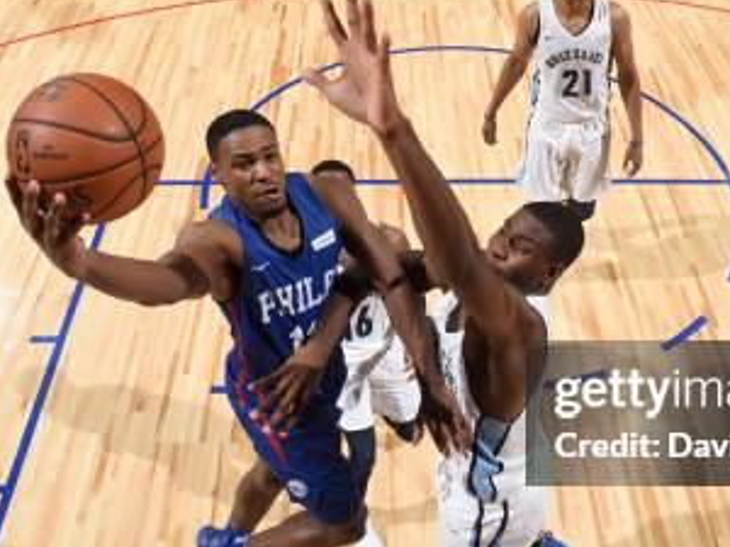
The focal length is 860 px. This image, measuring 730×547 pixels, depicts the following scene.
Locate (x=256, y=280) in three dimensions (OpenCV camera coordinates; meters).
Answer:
(-0.31, 0.02, 2.45)

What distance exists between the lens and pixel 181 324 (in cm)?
440

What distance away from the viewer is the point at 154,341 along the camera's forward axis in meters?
4.30

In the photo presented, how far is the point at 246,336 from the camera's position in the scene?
2533mm

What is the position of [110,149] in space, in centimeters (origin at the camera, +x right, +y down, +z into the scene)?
(-74, -37, 253)

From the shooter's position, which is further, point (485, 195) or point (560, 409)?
point (485, 195)

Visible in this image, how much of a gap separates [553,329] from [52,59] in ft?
14.5

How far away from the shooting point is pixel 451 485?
2381 millimetres

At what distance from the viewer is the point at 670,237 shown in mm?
4830

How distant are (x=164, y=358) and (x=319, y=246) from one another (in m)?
1.95

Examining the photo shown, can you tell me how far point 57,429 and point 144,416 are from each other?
0.38 meters

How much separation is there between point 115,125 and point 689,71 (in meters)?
4.98

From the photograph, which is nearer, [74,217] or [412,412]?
[74,217]

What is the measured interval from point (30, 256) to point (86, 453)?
1502mm

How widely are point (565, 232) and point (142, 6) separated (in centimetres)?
600

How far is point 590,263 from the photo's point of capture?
4.66 metres

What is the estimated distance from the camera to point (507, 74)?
14.1 ft

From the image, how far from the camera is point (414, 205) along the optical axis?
1583 millimetres

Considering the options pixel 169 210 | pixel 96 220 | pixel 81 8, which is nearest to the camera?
pixel 96 220

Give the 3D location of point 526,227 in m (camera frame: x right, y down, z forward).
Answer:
(0.40, -0.11, 2.10)

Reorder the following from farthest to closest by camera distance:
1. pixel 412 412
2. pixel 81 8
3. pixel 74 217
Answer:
pixel 81 8
pixel 412 412
pixel 74 217

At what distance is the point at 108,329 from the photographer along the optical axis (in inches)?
172

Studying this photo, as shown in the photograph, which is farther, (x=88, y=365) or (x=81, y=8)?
(x=81, y=8)
